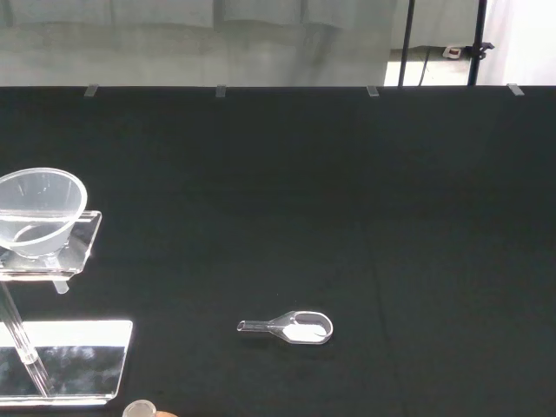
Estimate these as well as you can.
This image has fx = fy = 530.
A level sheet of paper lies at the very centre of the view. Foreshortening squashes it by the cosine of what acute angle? Approx. 50°
